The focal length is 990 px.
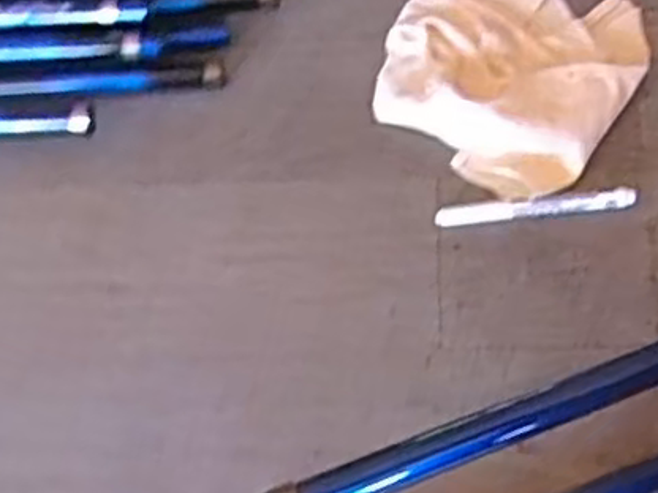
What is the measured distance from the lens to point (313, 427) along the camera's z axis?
0.547 m

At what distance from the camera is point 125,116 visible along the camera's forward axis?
0.674 meters

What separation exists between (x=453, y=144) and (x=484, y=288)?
110 mm

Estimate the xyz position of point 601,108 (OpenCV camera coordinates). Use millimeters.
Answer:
(174, -89, 626)

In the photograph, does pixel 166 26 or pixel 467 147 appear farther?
pixel 166 26

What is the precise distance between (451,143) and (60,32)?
0.894 ft

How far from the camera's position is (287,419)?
55.3 cm

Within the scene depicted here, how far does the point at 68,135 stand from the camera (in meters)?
0.662

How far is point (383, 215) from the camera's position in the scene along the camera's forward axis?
0.625m

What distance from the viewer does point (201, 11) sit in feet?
2.344

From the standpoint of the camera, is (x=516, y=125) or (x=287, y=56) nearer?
(x=516, y=125)

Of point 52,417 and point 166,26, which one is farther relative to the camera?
point 166,26

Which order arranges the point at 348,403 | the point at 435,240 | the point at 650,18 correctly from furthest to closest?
the point at 650,18 → the point at 435,240 → the point at 348,403

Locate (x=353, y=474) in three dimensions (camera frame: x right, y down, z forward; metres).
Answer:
(0.010, 0.089, 0.384)

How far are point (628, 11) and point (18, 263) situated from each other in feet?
1.436

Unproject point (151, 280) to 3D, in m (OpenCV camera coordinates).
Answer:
(-0.108, 0.021, 0.613)

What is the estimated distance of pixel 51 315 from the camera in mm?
606

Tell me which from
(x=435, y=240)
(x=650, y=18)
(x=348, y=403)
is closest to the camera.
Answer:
(x=348, y=403)

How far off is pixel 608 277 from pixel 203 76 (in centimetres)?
30.6

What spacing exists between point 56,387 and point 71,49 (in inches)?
9.23

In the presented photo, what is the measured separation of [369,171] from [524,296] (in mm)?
137

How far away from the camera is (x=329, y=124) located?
668 mm

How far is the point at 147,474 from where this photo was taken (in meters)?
0.545
